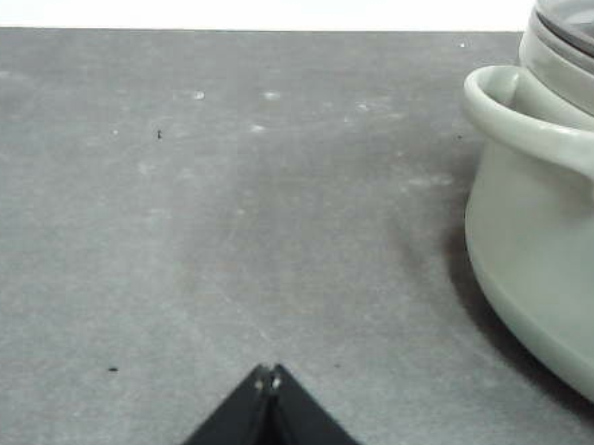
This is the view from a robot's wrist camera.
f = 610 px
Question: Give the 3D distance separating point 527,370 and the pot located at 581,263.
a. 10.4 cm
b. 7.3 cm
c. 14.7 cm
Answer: b.

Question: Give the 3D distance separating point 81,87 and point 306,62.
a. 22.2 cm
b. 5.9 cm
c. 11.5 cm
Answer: a.

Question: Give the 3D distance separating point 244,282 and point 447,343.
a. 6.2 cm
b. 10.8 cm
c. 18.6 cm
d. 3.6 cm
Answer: b.

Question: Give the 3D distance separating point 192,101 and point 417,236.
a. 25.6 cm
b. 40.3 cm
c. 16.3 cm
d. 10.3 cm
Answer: a.

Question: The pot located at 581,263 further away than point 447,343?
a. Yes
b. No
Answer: b.

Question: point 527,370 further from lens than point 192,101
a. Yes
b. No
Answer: b.

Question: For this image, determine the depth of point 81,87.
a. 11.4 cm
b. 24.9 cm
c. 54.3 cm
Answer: c.

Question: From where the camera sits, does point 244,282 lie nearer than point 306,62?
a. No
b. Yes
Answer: b.

